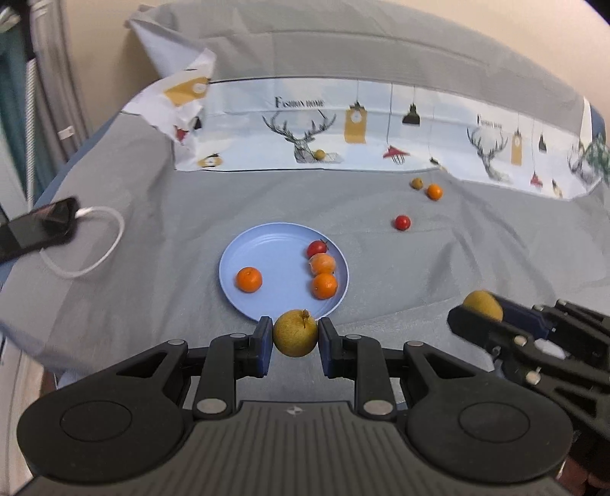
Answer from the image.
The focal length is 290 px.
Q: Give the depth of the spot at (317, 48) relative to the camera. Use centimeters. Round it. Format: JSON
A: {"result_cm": 56}
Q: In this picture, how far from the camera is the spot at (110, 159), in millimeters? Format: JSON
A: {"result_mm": 372}
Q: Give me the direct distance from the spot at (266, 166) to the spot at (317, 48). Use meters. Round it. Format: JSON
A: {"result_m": 0.33}
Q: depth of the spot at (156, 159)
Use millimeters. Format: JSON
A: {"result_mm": 456}
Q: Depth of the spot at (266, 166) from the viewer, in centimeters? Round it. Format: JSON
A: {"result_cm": 64}
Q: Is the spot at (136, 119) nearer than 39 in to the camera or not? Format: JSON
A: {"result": true}
